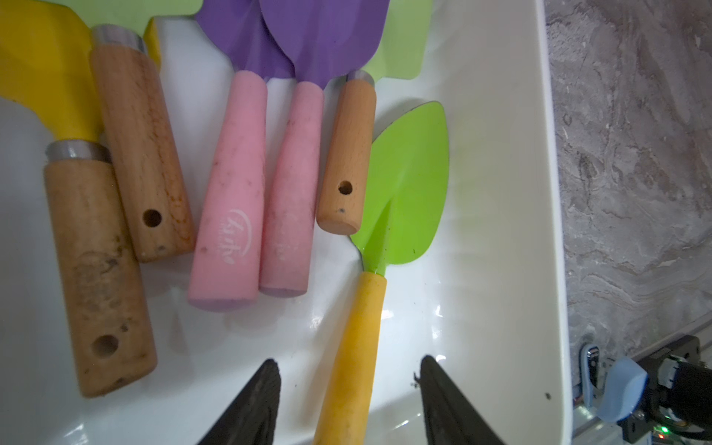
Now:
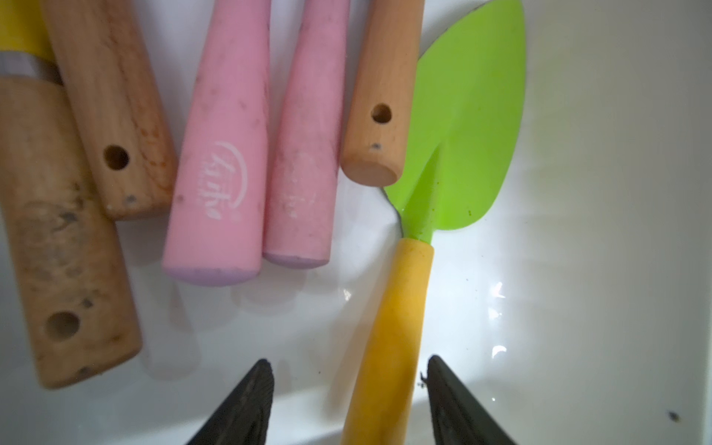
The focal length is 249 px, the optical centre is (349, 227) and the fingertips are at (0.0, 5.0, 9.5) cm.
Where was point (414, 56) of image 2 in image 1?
[368, 145]
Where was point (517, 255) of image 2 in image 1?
[450, 282]
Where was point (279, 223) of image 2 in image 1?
[270, 264]
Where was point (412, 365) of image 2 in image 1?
[372, 373]
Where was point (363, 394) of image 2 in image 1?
[333, 396]
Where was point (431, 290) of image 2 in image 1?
[385, 312]
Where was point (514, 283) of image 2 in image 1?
[448, 305]
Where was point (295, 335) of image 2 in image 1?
[276, 353]
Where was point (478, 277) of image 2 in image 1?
[423, 301]
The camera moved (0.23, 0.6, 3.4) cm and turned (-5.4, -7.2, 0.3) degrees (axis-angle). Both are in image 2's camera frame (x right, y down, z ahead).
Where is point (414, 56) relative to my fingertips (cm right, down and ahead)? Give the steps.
Same point in image 1: (368, 145)
Lens distortion: small
With the camera's turn undone = (368, 145) rotated by (5.4, 7.2, -0.3) degrees = (401, 116)
Shift in y = 116 - 56 = 60 px
Pixels from centre = 116 - 227 = -111 px
Depth = (focal length · move down - pixels from centre · move ahead) / shift = (249 · 0.6 - (-111) · 3.4) / 60 = (149.4 - (-377.4)) / 60 = 526.8 / 60 = 8.8 cm
Right of the camera ≈ 2.3 cm
Down from the camera ≈ -5.7 cm
From the fingertips = (right, down, depth) - fingertips = (2.3, -5.7, 8.8) - (0.0, 5.0, 9.5) = (2.3, -10.7, -0.7) cm
Between the fingers? no
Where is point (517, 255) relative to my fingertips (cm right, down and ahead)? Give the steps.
Same point in image 1: (450, 282)
Lens distortion: small
With the camera's turn undone = (450, 282) rotated by (5.4, 7.2, -0.3) degrees = (487, 260)
Shift in x = 487 - 517 = -30 px
Pixels from centre = 487 - 349 = 138 px
Depth = (focal length · move right - pixels from centre · move ahead) / shift = (249 · 0.23 - 138 · 3.4) / (-30) = (57.27 - 469.2) / (-30) = -411.93 / (-30) = 13.7 cm
Right of the camera ≈ 9.3 cm
Down from the camera ≈ 1.4 cm
From the fingertips = (right, down, depth) - fingertips = (9.3, 1.4, 13.7) - (0.0, 5.0, 9.5) = (9.3, -3.6, 4.2) cm
Between the fingers? no
